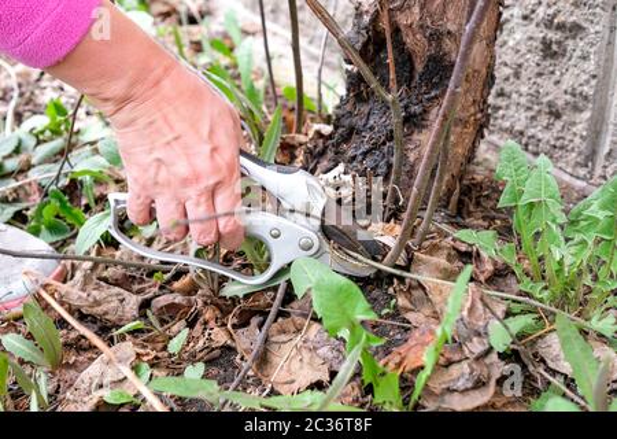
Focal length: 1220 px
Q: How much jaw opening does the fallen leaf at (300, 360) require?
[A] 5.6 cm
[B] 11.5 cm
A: A
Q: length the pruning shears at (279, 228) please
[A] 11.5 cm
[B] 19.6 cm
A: B
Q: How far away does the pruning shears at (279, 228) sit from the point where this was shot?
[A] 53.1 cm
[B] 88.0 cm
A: B
